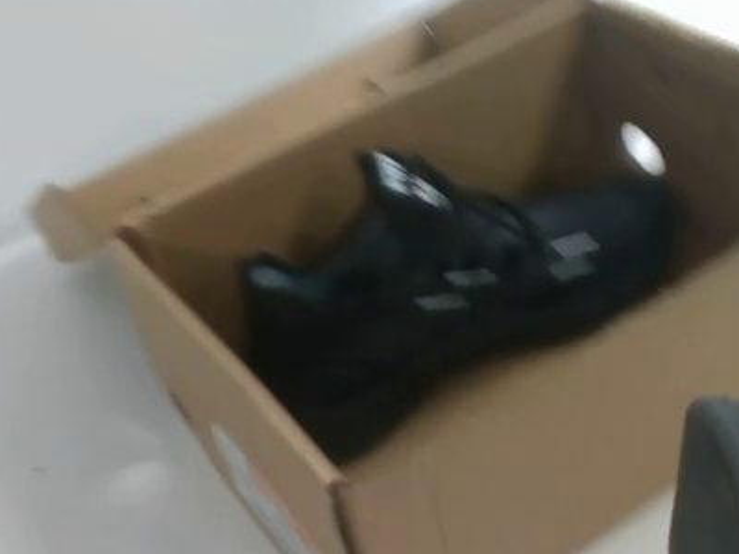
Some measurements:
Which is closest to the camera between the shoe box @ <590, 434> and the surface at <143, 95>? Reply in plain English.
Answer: Checking the shoe box @ <590, 434> against the surface at <143, 95>, the one with less depth is the shoe box @ <590, 434>.
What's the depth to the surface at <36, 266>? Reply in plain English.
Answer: Relative to the camera, the surface at <36, 266> sits at a depth of 75 cm.
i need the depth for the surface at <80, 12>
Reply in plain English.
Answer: Looking through the camera, the surface at <80, 12> is about 71 cm away.
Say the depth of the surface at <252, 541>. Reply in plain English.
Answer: Relative to the camera, the surface at <252, 541> sits at a depth of 54 cm.
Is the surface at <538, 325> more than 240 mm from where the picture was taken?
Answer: Yes.
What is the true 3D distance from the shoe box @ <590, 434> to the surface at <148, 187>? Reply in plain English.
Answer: The direct distance between the shoe box @ <590, 434> and the surface at <148, 187> works out to 38 cm.
